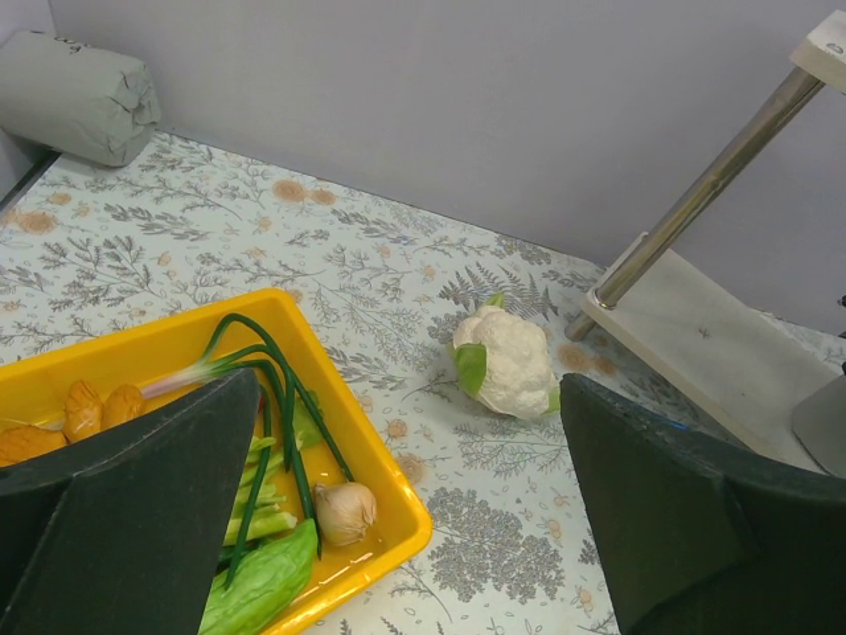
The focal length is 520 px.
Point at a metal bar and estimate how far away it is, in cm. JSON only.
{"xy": [800, 86], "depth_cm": 37.1}
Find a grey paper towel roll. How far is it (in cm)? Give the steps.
Location: (74, 98)
Edge pixels: (61, 150), (90, 46)
Span in the image = sqrt((90 - 61)^2 + (150 - 46)^2) = 108 px
True span: about 10.7 cm
Depth = focal length * true span / span in the image = 520 * 10.7 / 108 = 51.5 cm
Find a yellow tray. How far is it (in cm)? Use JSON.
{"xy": [139, 356], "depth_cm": 39.4}
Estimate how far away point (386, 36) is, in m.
0.54
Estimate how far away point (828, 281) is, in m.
0.73
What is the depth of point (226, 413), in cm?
12.6
